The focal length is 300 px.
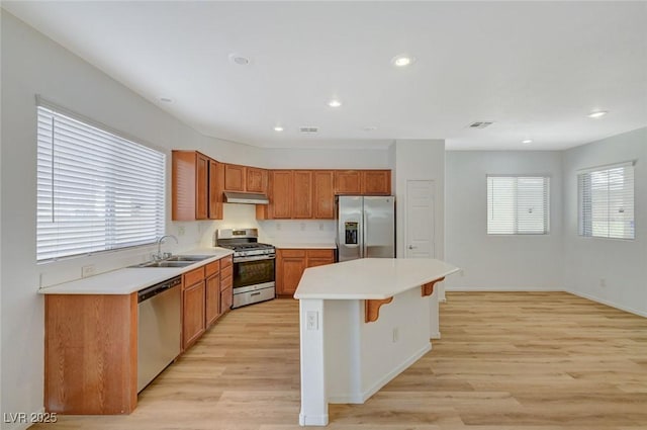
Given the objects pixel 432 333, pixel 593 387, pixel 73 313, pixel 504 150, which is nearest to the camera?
pixel 73 313

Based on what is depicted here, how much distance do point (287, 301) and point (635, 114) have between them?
541 cm

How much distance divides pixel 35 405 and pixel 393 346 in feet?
8.88

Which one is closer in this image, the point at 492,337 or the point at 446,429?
the point at 446,429

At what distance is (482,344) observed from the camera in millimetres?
3336

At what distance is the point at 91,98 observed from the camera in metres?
2.55

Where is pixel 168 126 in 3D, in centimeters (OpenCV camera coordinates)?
(-200, -113, 380)

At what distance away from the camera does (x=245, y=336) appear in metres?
3.57

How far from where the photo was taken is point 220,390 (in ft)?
8.14

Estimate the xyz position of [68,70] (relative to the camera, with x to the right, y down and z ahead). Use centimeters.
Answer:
(-201, -114, 233)

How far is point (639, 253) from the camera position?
4320 millimetres

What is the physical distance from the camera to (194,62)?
243cm

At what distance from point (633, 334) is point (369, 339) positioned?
3.67 meters

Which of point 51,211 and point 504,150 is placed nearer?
point 51,211

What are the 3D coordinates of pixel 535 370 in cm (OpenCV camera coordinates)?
(200, 147, 279)

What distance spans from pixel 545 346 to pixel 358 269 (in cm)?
239

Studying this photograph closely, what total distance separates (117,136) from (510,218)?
6367 millimetres

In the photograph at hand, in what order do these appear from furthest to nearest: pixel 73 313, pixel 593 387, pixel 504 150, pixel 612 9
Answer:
1. pixel 504 150
2. pixel 593 387
3. pixel 73 313
4. pixel 612 9

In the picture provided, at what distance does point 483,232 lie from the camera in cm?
570

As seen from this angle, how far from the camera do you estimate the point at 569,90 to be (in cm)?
296

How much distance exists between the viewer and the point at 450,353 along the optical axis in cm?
310

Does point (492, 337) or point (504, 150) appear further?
point (504, 150)

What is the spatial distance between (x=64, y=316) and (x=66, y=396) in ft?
1.89
